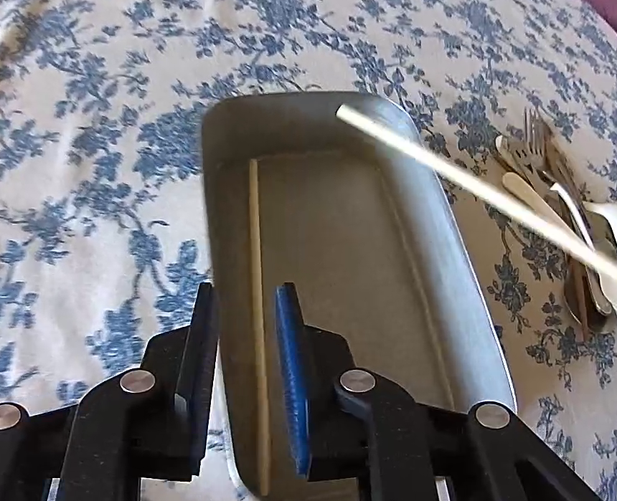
Estimate how far from the lens the surface at column 310, row 293 is. Report lengths in cm.
Answer: The surface at column 310, row 293 sits about 24.1cm away.
Estimate how far from the lens the surface at column 363, row 380 is. Report lengths in cm.
Answer: The surface at column 363, row 380 sits about 8.7cm away.
Estimate how far from the lens the surface at column 152, row 398 is. Report lengths in cm.
Answer: The surface at column 152, row 398 sits about 7.8cm away.
Estimate how far from the lens the surface at column 478, row 87 is. Report lengths in cm.
Answer: The surface at column 478, row 87 sits about 36.0cm away.
Estimate how far from the lens the surface at column 331, row 492 is. Report lengths in cm.
Answer: The surface at column 331, row 492 sits about 19.0cm away.
